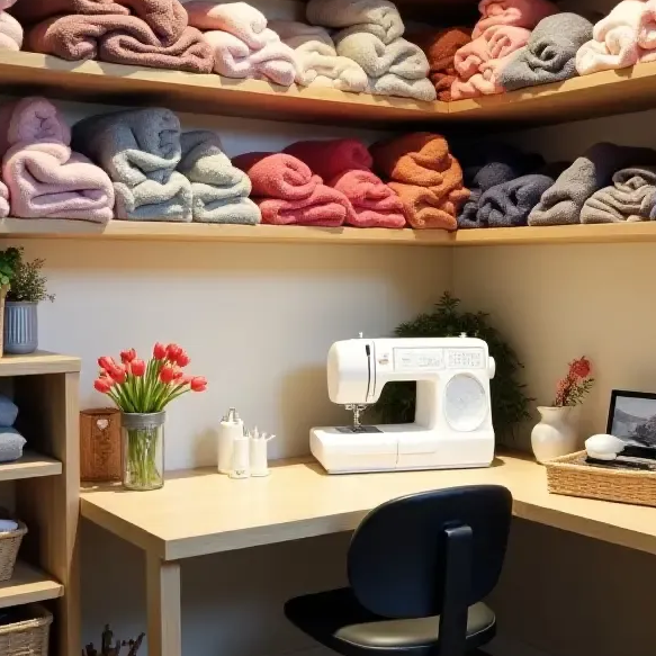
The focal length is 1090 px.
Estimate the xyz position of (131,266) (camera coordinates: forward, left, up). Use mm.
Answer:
(2914, 517, 165)

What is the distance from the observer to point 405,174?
9.78ft

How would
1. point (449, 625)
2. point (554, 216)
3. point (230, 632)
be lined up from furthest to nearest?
point (230, 632) → point (554, 216) → point (449, 625)

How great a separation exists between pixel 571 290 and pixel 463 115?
58cm

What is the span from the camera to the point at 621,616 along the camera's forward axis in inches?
116

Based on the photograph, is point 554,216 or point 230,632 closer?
point 554,216

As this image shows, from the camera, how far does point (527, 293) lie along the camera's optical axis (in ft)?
10.5

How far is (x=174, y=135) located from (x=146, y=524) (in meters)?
0.93

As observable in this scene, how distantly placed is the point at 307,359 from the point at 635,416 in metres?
0.96

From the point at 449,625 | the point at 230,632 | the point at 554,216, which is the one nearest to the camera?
the point at 449,625

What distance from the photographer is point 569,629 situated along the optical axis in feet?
10.3

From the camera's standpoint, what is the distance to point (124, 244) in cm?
289

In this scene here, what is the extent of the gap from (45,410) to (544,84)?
144cm

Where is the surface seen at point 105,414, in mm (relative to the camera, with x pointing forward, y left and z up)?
(2752, 548, -212)

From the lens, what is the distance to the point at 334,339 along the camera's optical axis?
10.7ft

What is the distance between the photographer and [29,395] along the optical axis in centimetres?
270

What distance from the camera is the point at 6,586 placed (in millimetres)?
2499

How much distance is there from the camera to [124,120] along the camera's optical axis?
2568mm

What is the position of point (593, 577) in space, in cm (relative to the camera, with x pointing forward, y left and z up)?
(304, -74, -70)

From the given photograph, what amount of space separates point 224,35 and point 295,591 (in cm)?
161

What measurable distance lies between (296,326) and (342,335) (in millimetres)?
168

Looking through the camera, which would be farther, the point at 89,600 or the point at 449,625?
the point at 89,600

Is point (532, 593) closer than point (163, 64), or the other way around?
point (163, 64)
